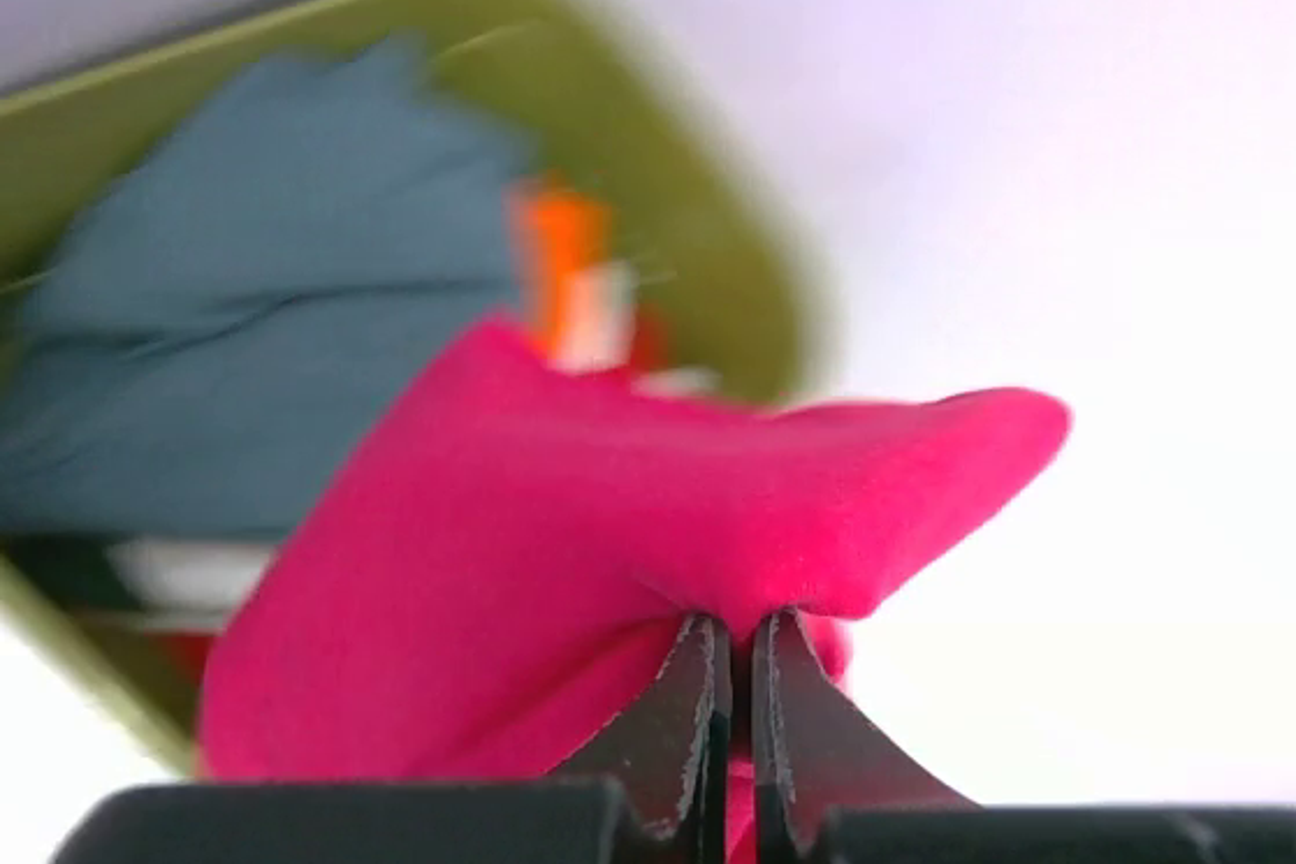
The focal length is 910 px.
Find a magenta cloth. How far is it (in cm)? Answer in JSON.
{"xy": [488, 587], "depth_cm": 16.8}
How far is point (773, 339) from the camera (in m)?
0.52
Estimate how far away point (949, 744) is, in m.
0.68
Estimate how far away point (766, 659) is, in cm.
11.3
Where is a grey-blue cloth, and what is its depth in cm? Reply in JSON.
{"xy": [228, 320], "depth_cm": 38.5}
